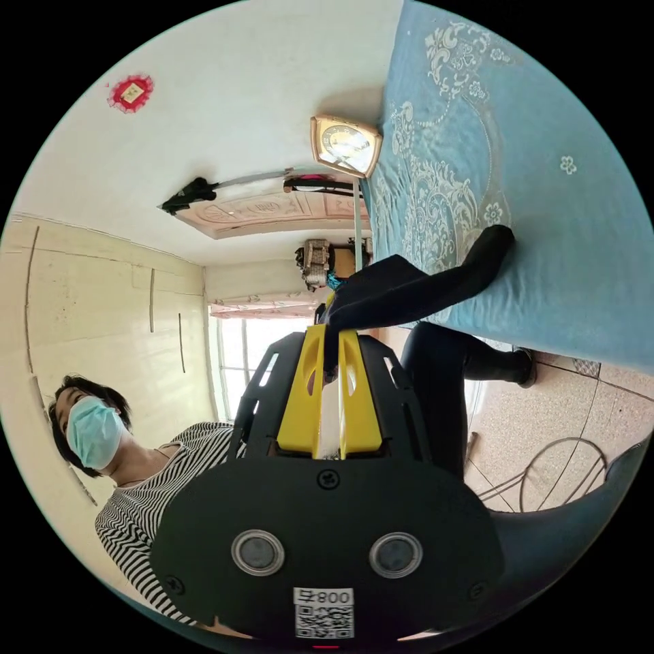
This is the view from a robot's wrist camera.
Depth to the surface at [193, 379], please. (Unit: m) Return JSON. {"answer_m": 3.035}
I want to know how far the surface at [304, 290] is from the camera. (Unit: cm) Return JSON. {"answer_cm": 307.9}
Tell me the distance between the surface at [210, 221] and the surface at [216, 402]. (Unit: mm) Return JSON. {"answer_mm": 3472}
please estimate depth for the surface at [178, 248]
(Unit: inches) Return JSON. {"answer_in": 83.6}
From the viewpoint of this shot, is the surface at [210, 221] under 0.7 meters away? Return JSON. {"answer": false}
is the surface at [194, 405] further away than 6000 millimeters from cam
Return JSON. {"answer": false}
